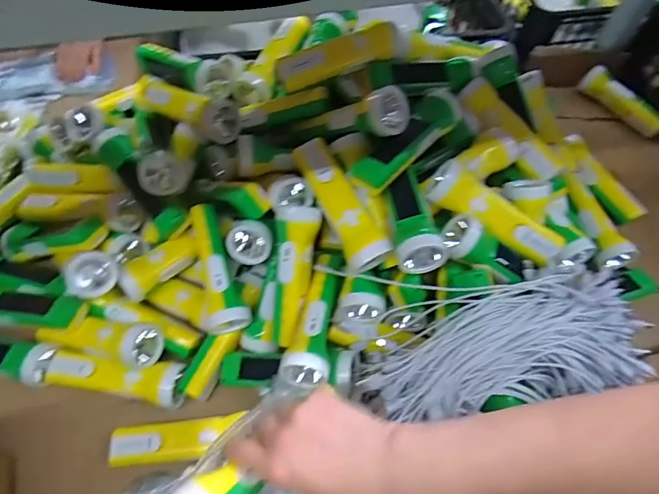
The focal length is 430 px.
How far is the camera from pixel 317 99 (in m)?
0.538

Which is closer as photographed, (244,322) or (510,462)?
(510,462)

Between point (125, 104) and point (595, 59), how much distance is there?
878 millimetres

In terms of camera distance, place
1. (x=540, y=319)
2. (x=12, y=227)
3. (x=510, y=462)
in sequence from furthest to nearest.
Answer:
1. (x=12, y=227)
2. (x=540, y=319)
3. (x=510, y=462)

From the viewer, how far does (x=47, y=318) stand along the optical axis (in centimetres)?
52.7

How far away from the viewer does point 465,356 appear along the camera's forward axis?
1.369ft

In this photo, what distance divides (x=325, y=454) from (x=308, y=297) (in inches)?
9.22

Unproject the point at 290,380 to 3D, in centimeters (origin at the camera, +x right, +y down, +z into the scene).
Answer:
(-4.2, 14.6, 47.1)

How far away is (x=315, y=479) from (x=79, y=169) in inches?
21.03

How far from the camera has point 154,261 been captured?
0.552m

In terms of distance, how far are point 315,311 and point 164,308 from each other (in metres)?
0.215

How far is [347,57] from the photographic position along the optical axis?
522 millimetres

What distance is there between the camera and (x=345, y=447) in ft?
0.988

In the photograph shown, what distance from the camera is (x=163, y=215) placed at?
0.546 m

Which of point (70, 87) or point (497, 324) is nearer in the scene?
point (497, 324)

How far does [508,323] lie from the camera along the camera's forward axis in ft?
1.382

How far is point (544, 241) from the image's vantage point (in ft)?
1.632

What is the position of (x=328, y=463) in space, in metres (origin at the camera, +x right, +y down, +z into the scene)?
(-0.001, 0.150, 0.299)

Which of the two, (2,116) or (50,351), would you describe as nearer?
(50,351)

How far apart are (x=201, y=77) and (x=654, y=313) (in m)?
0.745

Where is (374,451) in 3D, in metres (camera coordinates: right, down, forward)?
(0.031, 0.141, 0.296)

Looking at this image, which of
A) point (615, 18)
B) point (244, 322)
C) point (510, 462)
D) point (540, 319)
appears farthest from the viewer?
point (615, 18)

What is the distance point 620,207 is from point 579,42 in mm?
383
